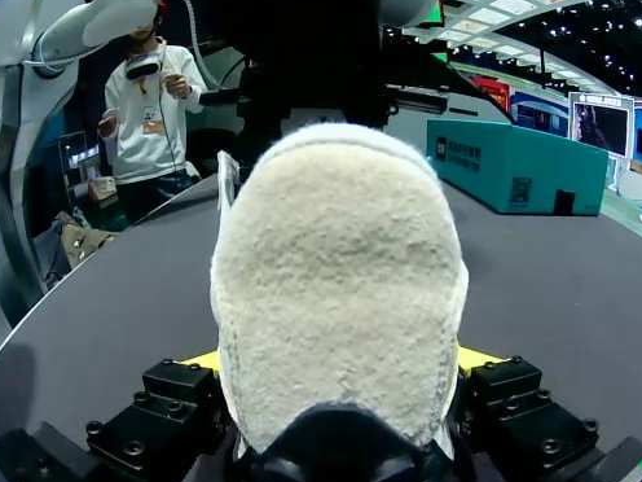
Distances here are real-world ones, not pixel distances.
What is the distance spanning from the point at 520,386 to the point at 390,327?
0.167 ft

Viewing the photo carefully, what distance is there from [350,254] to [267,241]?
0.019 m

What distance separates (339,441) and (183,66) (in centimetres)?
151.3

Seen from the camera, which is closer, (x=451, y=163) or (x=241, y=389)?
(x=241, y=389)

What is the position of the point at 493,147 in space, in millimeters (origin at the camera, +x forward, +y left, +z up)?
(353, -269, 151)

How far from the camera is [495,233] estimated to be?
0.294 meters

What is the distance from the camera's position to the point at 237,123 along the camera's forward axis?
7.810ft

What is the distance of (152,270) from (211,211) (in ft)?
0.627

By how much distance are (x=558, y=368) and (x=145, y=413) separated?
0.204 m

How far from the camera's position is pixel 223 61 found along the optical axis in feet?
7.288

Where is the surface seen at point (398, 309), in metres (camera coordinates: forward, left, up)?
(0.060, -0.018, -0.016)

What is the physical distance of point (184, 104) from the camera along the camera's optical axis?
3.552 feet

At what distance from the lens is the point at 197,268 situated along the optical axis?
259mm

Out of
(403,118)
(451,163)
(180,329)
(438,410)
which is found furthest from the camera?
(403,118)

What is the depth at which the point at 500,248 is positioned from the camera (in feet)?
0.846

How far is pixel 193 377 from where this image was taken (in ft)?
0.237

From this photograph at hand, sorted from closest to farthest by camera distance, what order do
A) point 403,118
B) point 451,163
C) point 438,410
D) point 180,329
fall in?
point 438,410
point 180,329
point 451,163
point 403,118

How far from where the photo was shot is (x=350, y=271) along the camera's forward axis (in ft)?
0.203

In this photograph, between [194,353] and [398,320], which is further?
[194,353]

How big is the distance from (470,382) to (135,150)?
1.344m

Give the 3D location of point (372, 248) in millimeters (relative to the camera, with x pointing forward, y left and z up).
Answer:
(61, -11, -2)

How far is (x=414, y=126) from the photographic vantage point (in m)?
2.360
